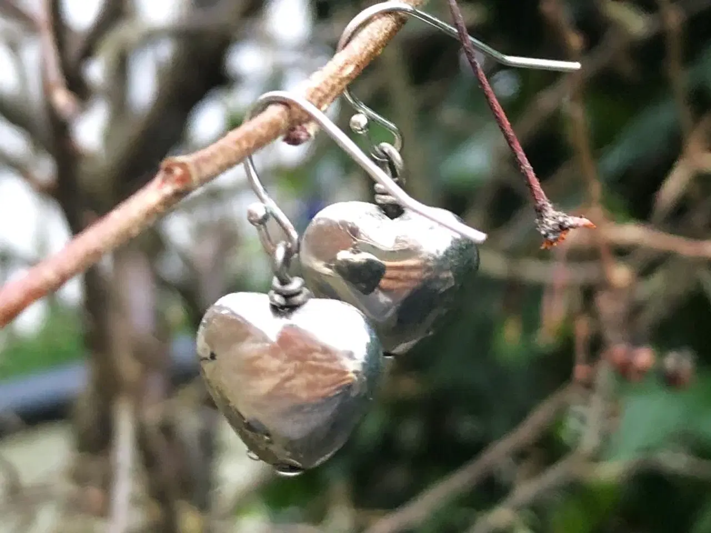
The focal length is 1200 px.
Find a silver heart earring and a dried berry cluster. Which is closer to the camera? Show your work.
Silver heart earring: at (294, 338), depth ≈ 10.2 cm
Dried berry cluster: at (650, 362), depth ≈ 17.7 cm
Compare the depths: 10.2 < 17.7
Closer to the camera: silver heart earring
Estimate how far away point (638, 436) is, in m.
0.21
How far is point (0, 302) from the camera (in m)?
0.09
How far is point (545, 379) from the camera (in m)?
0.26
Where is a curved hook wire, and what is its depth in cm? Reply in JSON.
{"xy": [359, 159], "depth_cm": 9.6}
